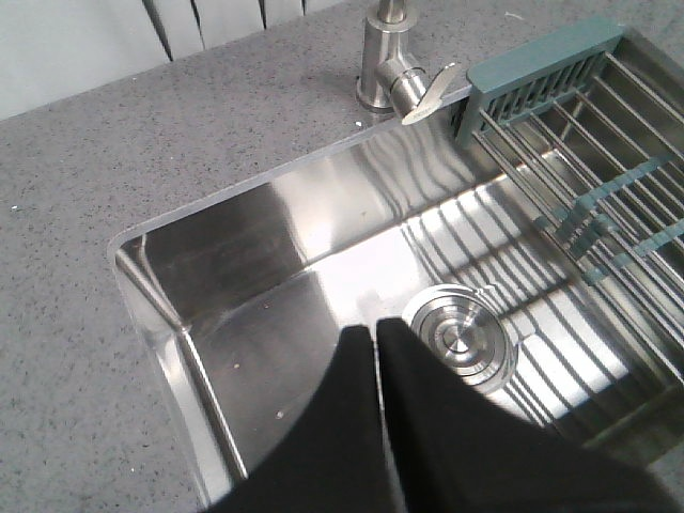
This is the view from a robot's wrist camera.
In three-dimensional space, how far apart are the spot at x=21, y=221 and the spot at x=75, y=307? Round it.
0.10 metres
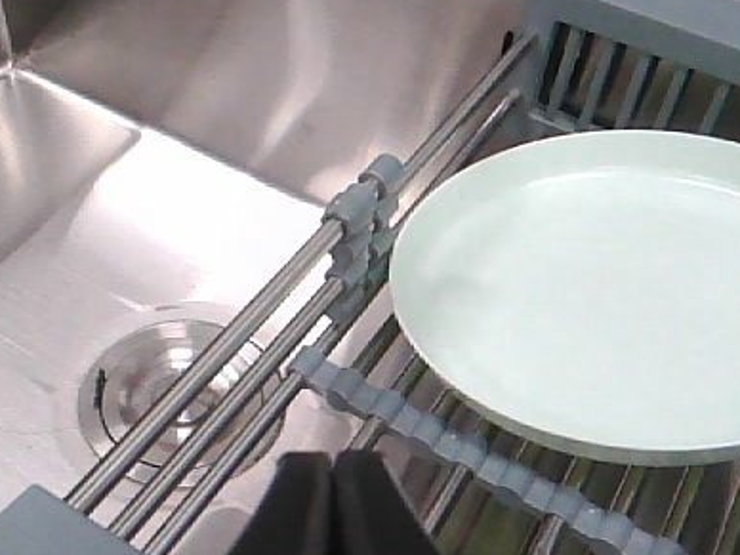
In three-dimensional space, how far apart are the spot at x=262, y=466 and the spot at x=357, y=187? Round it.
0.18 metres
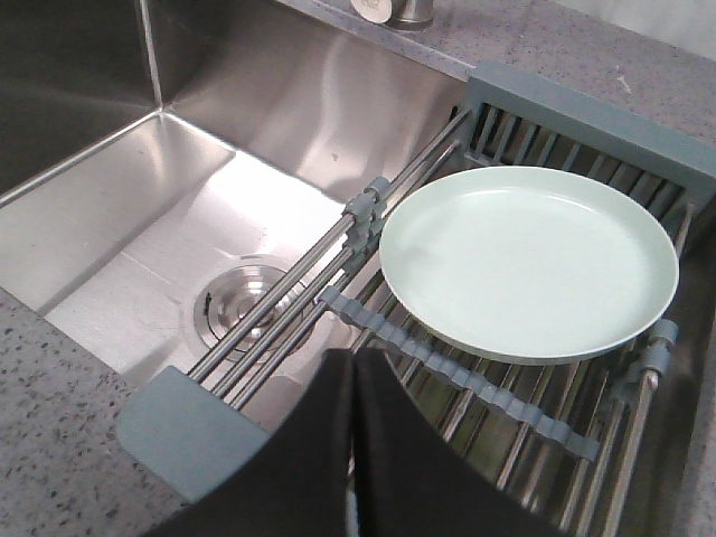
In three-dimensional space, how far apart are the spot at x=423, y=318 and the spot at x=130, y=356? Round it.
0.26 metres
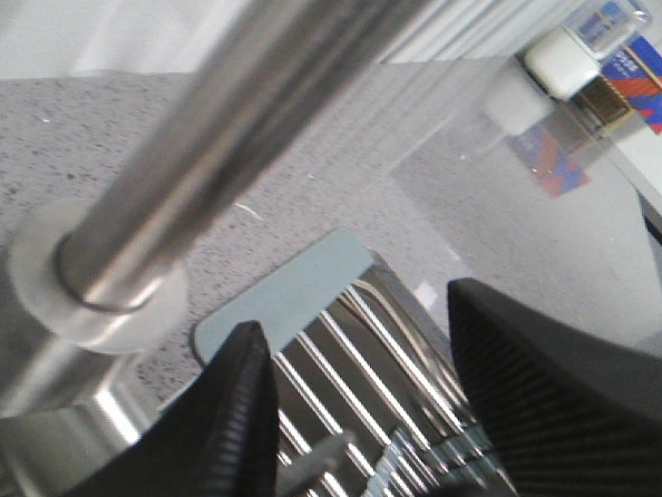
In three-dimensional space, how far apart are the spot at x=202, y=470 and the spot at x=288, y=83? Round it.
0.06 metres
